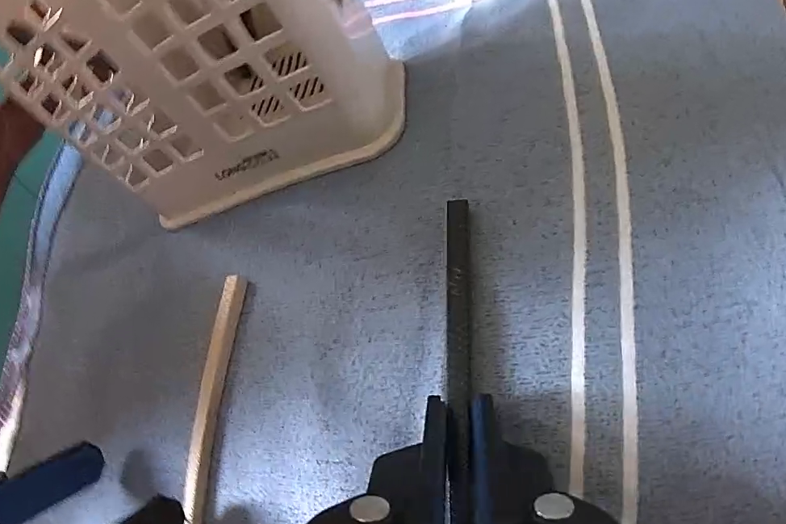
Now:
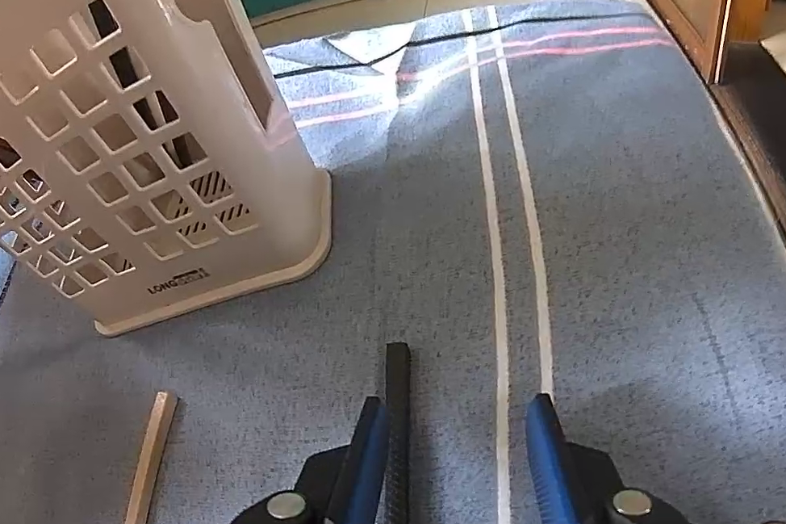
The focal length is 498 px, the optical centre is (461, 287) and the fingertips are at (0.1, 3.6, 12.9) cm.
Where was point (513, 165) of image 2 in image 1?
[588, 45]
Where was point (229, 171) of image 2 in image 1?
[304, 42]
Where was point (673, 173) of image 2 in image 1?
[749, 56]
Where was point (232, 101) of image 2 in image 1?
out of view
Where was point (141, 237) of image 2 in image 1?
[211, 117]
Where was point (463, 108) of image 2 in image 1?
out of view
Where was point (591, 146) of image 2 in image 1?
[665, 31]
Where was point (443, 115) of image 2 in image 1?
[517, 6]
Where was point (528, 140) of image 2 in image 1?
[603, 25]
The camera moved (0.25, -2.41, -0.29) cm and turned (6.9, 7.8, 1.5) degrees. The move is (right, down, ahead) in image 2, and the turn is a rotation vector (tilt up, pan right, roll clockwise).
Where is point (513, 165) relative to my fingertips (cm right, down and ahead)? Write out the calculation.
Same point in image 1: (588, 45)
Lens distortion: too large to triangulate
Depth: about 18.9 cm
Right of the camera: about 2.0 cm
Down from the camera: about -4.8 cm
Offset = (right, down, depth) - fingertips = (2.0, -4.8, 18.9) - (0.1, 3.6, 12.9) = (1.9, -8.4, 6.0) cm
Is that point where the fingertips would close? no
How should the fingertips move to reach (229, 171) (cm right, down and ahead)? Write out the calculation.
Same point in image 1: (304, 42)
Lens distortion: too large to triangulate
Depth: about 14.9 cm
Right of the camera: about -7.7 cm
Down from the camera: about -3.8 cm
Offset = (right, down, depth) - fingertips = (-7.7, -3.8, 14.9) - (0.1, 3.6, 12.9) = (-7.8, -7.4, 2.0) cm
Is that point where the fingertips would close? no
